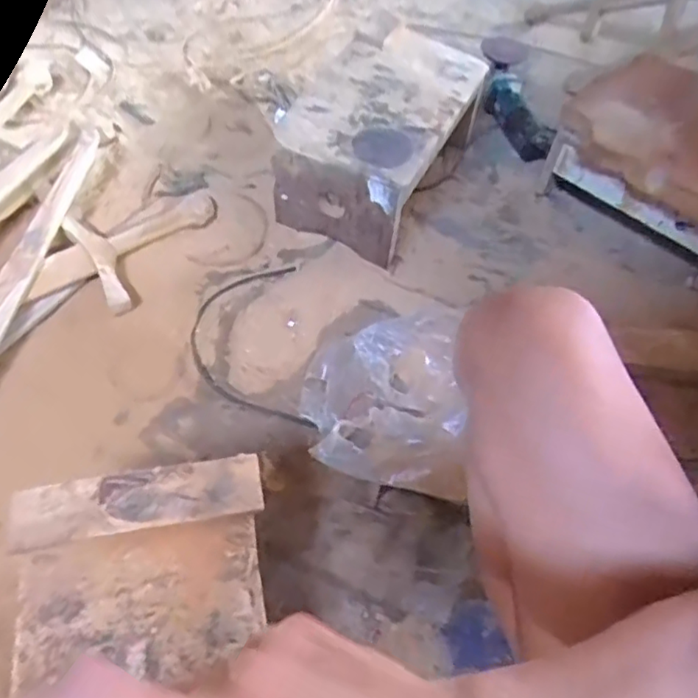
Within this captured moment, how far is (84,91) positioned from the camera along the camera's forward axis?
45.42 inches

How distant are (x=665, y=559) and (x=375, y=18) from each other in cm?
101.1

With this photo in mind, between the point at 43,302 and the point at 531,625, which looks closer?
the point at 531,625

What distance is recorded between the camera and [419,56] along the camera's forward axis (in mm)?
1044

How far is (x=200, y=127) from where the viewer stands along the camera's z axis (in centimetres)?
116.1

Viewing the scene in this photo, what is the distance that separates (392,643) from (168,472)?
12.69 inches

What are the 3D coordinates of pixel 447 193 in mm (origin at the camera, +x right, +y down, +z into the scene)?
(182, -289, 1087)

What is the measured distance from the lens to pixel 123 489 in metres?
0.58

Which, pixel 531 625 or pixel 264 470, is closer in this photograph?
pixel 531 625

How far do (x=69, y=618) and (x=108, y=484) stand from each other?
0.399 ft

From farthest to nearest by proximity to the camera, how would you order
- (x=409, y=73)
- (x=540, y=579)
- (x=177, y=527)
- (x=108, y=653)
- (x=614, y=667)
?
(x=409, y=73), (x=177, y=527), (x=108, y=653), (x=540, y=579), (x=614, y=667)

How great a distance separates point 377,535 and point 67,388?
1.553 feet

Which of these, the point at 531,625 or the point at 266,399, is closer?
the point at 531,625

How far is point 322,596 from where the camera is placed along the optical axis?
0.69 metres

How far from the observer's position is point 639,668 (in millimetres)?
245

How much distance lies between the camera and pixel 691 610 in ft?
0.93

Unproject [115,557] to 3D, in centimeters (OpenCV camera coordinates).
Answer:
(-21.9, 19.5, 54.9)

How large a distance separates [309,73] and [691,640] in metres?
1.27

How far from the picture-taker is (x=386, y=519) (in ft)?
2.47

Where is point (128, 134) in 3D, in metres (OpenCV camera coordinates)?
(-0.438, -0.426, 1.162)

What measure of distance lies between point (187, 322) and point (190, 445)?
0.20 m

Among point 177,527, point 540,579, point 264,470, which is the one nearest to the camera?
point 540,579

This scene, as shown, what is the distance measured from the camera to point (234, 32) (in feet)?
4.44
